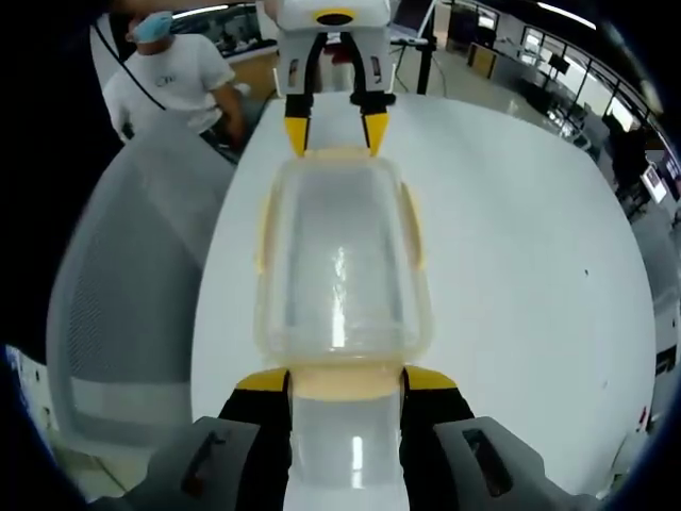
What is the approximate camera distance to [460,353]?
7.61 inches

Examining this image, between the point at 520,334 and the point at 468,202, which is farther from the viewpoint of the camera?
the point at 468,202

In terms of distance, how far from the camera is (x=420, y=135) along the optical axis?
13.52 inches

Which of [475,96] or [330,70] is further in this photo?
[475,96]

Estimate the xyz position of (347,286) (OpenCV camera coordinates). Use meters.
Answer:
(0.002, 0.020, 0.184)

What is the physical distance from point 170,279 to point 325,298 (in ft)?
0.688

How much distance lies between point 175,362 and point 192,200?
221mm

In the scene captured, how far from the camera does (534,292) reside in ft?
0.700

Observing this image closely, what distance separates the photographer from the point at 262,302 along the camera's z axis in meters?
0.211

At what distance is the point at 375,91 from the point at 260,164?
23.5cm

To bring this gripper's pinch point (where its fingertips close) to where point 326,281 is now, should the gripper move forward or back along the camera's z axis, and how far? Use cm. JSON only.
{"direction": "forward", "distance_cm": 5.8}

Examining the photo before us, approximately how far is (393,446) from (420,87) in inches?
36.73

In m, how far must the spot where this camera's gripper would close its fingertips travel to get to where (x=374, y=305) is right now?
0.058

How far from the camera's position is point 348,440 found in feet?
0.538

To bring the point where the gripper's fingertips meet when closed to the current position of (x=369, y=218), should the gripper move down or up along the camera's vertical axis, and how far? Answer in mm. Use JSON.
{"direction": "up", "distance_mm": 96}

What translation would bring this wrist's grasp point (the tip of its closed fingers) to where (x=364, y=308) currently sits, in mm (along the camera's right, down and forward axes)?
(5, -19, 50)

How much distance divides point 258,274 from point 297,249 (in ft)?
0.243

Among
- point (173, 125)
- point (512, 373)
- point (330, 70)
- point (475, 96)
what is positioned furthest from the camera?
point (475, 96)

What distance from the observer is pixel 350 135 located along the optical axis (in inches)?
13.52

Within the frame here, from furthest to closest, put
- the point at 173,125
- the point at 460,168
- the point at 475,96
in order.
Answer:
1. the point at 475,96
2. the point at 460,168
3. the point at 173,125

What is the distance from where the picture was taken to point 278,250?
197 mm

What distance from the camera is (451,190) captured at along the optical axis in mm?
284

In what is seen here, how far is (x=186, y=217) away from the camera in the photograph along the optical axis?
0.253 metres

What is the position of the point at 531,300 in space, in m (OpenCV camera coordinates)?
(0.236, 0.048, 0.210)

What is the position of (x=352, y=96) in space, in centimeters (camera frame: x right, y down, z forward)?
(1.8, -36.4, 39.6)

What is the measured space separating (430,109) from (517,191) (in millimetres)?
273

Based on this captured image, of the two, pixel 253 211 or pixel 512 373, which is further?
pixel 253 211
